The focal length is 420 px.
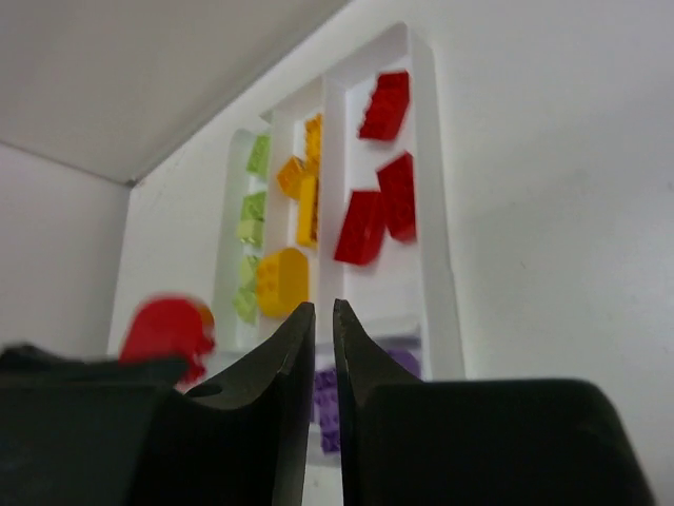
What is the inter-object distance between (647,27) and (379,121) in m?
0.187

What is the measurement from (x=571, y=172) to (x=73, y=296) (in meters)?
0.831

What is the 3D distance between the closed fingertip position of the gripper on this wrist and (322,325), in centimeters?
19.8

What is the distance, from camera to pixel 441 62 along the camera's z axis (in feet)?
1.155

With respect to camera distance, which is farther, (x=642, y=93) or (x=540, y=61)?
(x=540, y=61)

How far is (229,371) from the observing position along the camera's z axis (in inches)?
3.44

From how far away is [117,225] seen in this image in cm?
85.6

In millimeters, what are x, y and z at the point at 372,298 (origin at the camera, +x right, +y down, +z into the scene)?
(27, 35, 341)

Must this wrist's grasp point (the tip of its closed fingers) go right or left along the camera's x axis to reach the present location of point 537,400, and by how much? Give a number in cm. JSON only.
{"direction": "right", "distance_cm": 2.1}

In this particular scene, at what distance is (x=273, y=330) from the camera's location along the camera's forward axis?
11.3 cm

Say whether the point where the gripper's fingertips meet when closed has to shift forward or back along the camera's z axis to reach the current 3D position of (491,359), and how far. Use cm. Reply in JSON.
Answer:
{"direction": "forward", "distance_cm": 11.8}

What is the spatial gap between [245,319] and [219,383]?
1.172 feet

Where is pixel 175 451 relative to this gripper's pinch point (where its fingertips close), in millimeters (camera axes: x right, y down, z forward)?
(-13, 3, -103)

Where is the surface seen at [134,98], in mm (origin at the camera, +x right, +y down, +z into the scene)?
(-307, -236, 619)

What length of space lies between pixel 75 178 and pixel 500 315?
0.854 m

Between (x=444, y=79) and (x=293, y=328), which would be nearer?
(x=293, y=328)

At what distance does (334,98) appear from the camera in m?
0.412

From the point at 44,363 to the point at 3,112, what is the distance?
0.603 metres

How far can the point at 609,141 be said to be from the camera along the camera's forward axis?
24.9 cm

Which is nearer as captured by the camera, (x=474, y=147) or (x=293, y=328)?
(x=293, y=328)

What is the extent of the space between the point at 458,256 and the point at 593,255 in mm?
86

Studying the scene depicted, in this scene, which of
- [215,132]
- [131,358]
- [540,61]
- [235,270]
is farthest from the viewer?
[215,132]

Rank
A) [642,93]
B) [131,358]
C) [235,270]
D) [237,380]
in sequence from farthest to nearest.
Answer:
[235,270], [642,93], [131,358], [237,380]

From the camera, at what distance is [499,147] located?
298 mm

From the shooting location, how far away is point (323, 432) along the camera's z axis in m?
0.320

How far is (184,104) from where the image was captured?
0.633 meters

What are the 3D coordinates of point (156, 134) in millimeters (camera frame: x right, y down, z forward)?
(-311, -207, 705)
